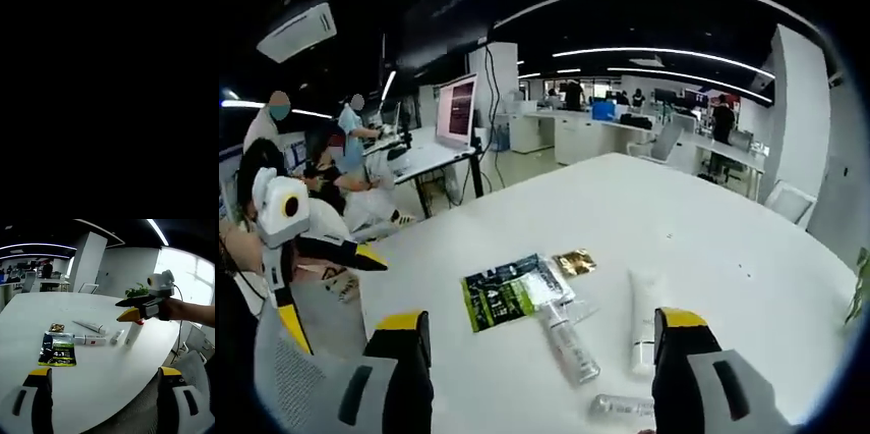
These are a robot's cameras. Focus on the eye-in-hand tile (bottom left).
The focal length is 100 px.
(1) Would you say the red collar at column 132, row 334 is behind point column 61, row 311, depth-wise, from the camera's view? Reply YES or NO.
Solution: NO
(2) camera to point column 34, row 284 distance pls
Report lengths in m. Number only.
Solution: 1.517
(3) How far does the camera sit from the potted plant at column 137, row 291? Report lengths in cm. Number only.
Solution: 101.7
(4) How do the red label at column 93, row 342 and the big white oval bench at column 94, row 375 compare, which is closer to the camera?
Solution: big white oval bench
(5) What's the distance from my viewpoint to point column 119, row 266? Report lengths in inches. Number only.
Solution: 112.4
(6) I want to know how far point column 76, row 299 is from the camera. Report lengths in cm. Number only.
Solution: 83.1
